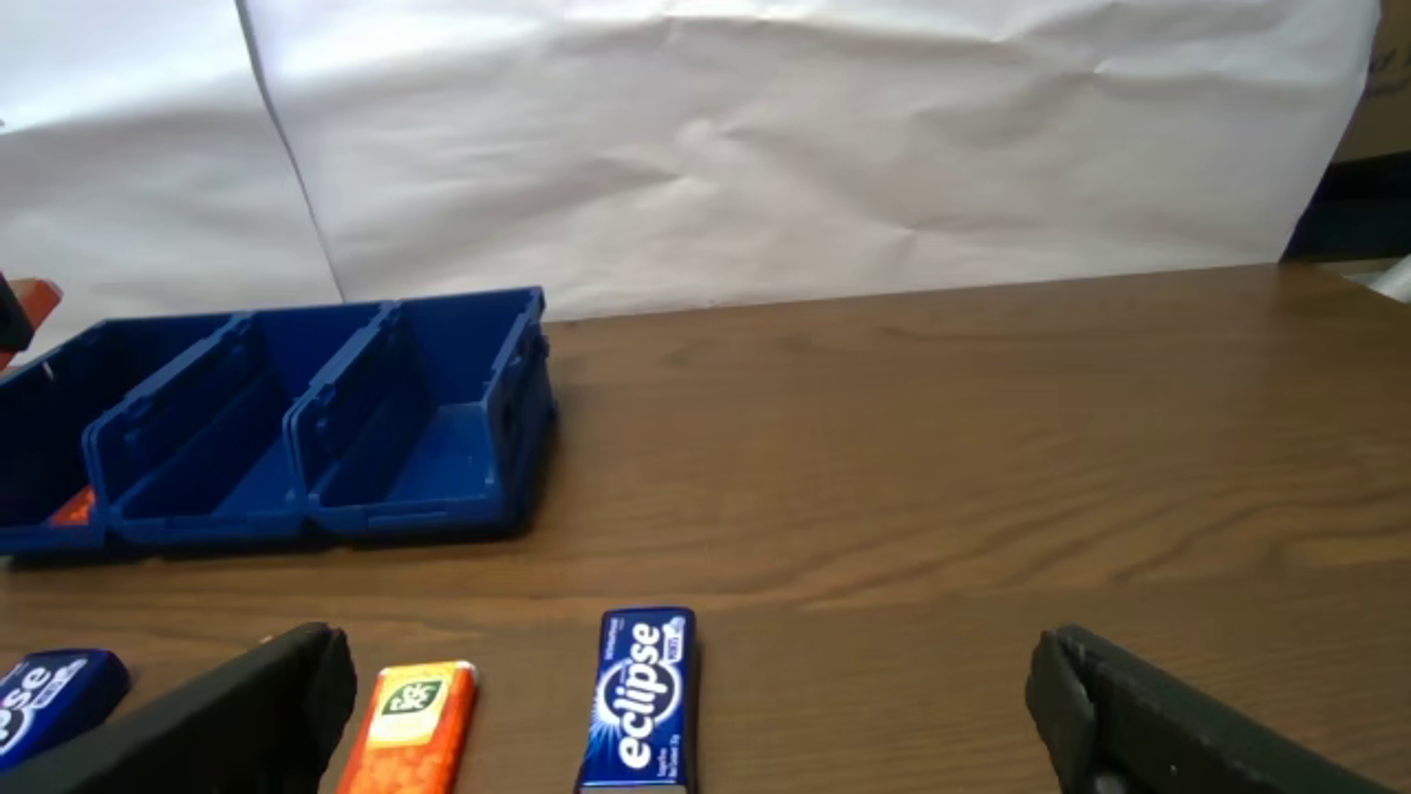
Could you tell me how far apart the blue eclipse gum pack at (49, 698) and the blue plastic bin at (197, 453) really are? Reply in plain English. The distance is about 0.157 metres.
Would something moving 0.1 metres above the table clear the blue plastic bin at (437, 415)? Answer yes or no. Yes
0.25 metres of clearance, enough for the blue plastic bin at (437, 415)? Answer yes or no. Yes
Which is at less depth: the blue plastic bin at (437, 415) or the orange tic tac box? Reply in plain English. The nearer one is the orange tic tac box.
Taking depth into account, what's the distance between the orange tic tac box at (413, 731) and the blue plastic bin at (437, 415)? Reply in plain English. I'd say 0.259 metres.
